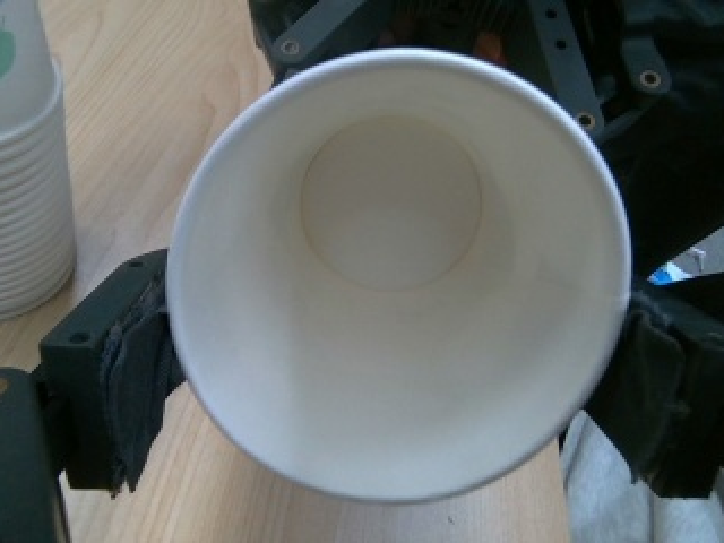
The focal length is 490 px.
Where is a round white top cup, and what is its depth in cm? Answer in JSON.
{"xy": [399, 256], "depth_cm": 13.3}
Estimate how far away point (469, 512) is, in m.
0.223
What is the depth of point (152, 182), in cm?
27.9
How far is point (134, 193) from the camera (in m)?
0.270
